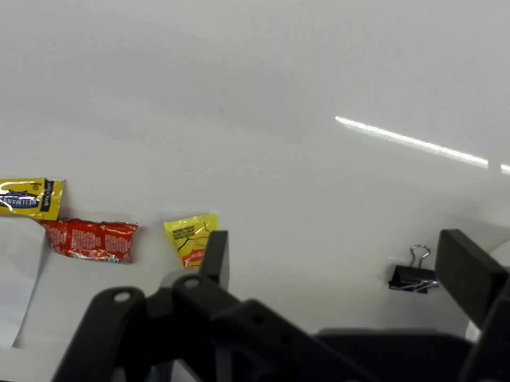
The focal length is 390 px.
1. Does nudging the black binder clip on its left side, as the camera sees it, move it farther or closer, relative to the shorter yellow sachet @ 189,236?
farther
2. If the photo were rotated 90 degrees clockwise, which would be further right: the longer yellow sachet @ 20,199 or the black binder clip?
the longer yellow sachet
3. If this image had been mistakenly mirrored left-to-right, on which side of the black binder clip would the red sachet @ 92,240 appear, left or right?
right
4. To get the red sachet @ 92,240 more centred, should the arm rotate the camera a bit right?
no
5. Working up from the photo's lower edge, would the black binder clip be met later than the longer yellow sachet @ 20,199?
no
